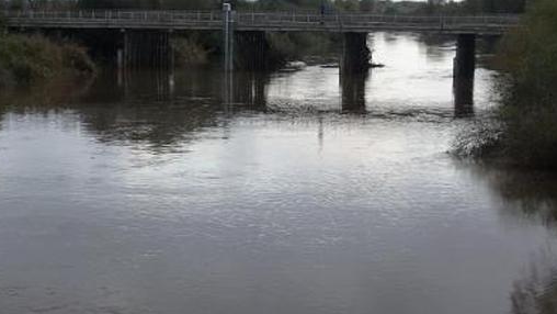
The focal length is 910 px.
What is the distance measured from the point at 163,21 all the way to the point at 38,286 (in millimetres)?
57663

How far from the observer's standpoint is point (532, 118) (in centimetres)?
2488

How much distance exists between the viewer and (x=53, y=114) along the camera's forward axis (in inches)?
1545

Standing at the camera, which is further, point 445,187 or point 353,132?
point 353,132

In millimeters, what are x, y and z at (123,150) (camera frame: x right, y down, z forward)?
(-4899, -191, 28651)

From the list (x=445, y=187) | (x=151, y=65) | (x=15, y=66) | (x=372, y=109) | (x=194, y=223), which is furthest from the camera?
(x=151, y=65)

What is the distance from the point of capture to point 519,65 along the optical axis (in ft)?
97.8

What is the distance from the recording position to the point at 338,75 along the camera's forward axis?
233 ft

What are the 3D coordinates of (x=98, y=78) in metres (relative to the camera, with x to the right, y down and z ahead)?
(-12.71, -5.52, 63.93)

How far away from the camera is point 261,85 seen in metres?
60.1

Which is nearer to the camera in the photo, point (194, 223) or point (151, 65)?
point (194, 223)

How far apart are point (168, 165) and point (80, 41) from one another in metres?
53.5

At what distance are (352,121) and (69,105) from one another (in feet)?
45.6

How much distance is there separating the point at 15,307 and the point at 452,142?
21273 millimetres

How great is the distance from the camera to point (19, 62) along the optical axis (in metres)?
58.5

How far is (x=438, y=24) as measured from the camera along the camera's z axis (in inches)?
2511

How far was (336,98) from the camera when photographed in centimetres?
5058

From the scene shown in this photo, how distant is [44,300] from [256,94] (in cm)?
3879

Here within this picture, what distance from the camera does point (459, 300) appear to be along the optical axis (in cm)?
1459

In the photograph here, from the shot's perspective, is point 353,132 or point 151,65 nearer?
point 353,132

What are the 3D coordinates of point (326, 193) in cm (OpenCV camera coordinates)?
(117, 90, 2241)

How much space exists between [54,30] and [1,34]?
13098mm

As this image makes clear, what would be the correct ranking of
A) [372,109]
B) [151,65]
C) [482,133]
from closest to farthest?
[482,133]
[372,109]
[151,65]
